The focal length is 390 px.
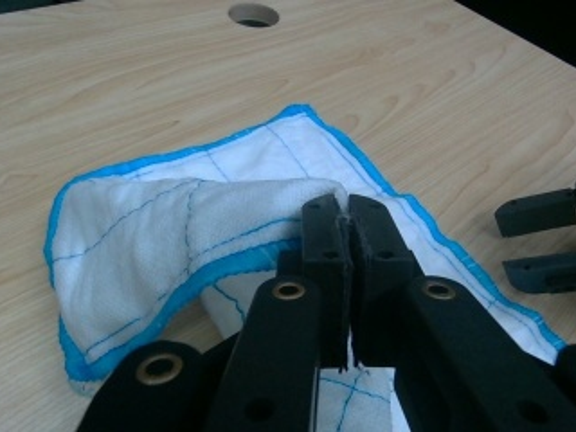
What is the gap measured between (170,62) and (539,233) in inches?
11.78

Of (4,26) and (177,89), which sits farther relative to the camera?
(4,26)

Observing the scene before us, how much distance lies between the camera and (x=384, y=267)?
0.257 feet

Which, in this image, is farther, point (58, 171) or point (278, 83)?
point (278, 83)

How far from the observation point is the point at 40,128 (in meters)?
0.26

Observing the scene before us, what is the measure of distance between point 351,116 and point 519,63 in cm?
21.9

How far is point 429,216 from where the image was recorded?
0.24m

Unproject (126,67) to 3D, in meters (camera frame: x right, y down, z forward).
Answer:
(-0.124, -0.115, 0.306)

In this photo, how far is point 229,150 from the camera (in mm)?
255

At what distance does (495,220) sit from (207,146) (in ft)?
0.61

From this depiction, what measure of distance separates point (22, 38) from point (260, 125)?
0.21 metres

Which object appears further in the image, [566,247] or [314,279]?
[566,247]

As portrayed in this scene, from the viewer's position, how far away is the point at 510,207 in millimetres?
229

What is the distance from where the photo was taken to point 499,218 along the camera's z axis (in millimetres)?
229

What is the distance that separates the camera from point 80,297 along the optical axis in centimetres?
15.6

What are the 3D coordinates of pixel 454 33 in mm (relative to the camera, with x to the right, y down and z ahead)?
(178, -196, 409)

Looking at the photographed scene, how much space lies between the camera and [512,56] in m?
0.39
